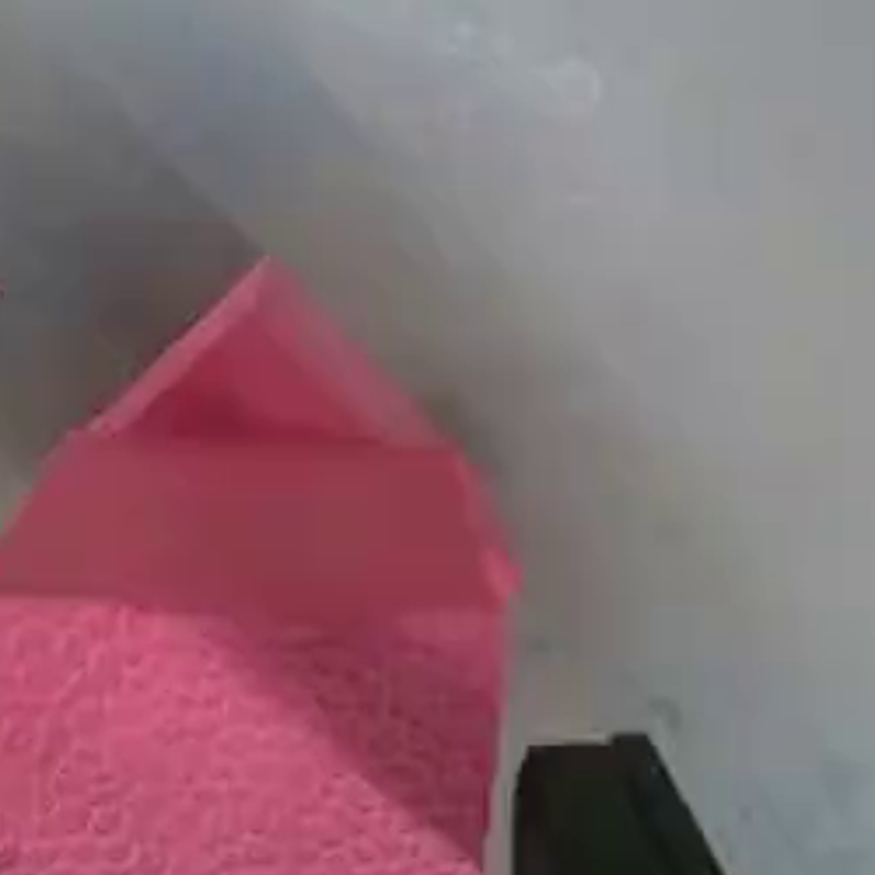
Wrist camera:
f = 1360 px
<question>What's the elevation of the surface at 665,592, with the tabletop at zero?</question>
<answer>0.000 metres.</answer>
